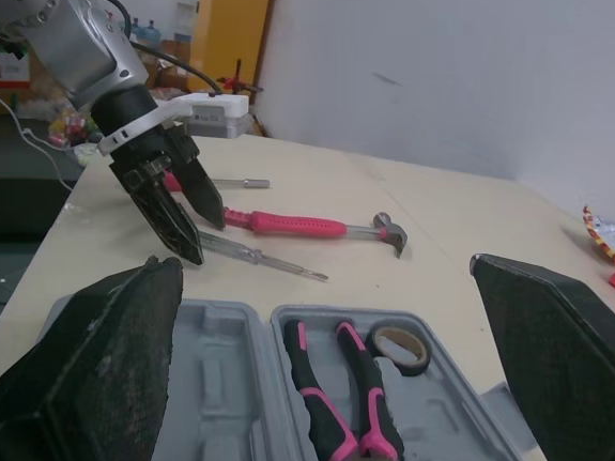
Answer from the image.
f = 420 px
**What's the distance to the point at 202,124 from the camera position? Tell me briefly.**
The point at 202,124 sits 12.5 inches from the camera.

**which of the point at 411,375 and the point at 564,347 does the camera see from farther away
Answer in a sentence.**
Checking the point at 411,375 against the point at 564,347, the farther from the camera turns out to be the point at 411,375.

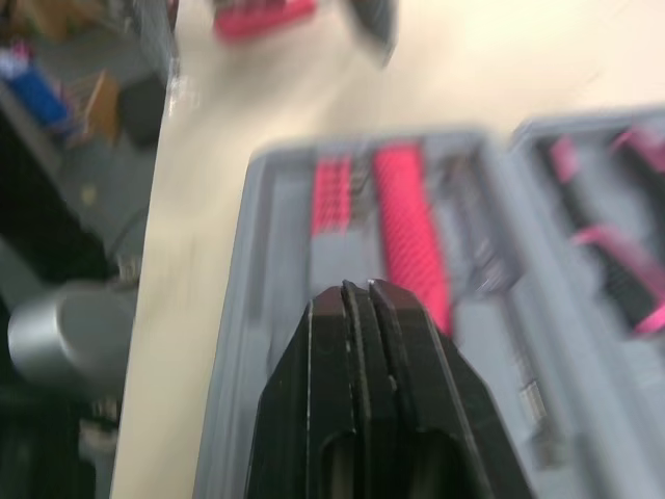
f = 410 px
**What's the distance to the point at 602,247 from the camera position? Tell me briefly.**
The point at 602,247 sits 5.9 inches from the camera.

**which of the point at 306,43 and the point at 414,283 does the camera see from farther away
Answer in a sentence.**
Checking the point at 306,43 against the point at 414,283, the farther from the camera turns out to be the point at 306,43.

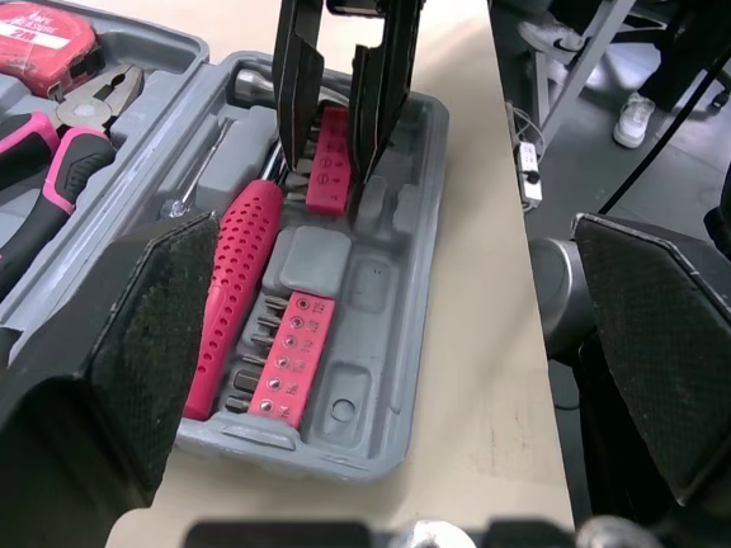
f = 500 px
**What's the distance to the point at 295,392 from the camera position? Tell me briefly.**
The point at 295,392 sits 5.8 inches from the camera.

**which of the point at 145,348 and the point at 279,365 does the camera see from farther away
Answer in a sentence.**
Checking the point at 145,348 against the point at 279,365, the farther from the camera turns out to be the point at 279,365.

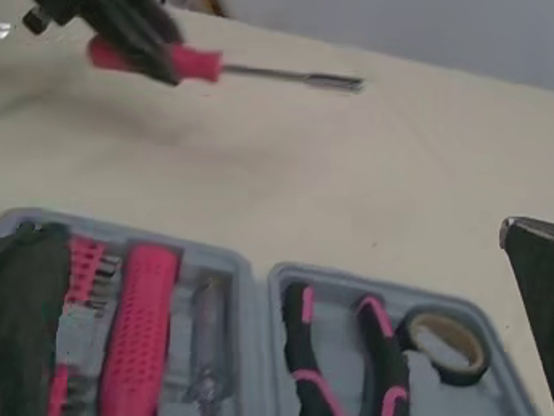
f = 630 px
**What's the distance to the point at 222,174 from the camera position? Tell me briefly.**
The point at 222,174 sits 16.0 inches from the camera.

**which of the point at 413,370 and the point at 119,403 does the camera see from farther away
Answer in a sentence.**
Checking the point at 413,370 against the point at 119,403, the farther from the camera turns out to be the point at 413,370.

